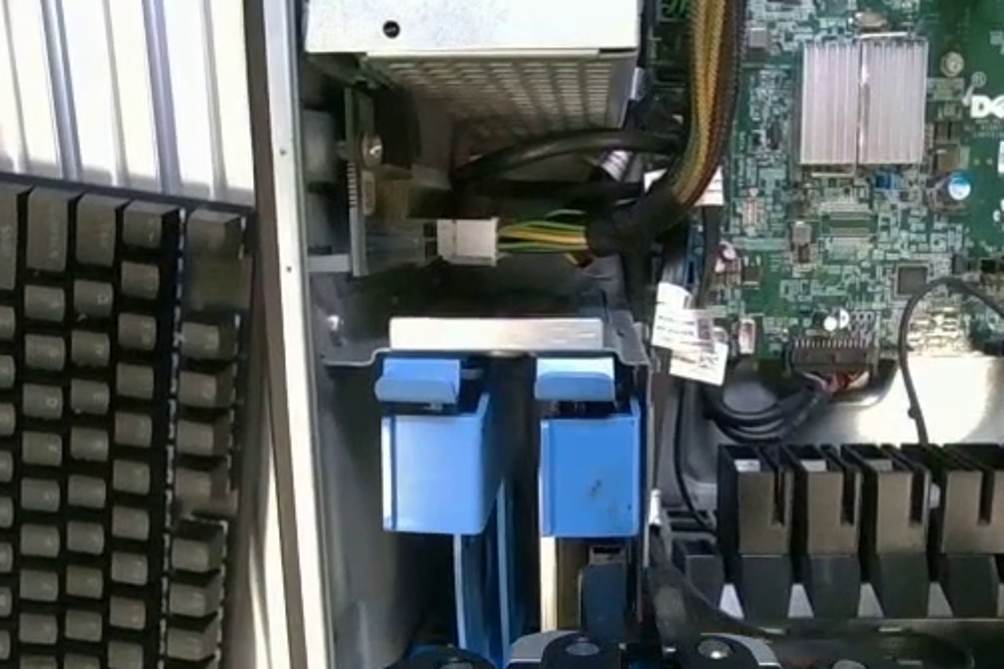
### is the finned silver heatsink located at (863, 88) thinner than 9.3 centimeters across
Yes

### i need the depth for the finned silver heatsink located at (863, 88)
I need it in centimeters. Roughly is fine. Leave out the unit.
28

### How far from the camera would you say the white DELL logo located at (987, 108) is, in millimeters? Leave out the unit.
285

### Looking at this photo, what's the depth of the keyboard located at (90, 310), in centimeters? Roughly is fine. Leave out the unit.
29

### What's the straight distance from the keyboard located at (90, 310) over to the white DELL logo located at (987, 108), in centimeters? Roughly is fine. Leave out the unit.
34

